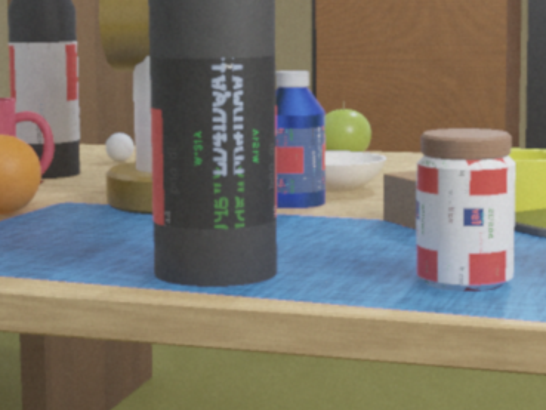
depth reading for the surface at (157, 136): 33 inches
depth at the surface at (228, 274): 33 inches
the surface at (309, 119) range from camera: 45 inches
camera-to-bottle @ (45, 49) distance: 53 inches
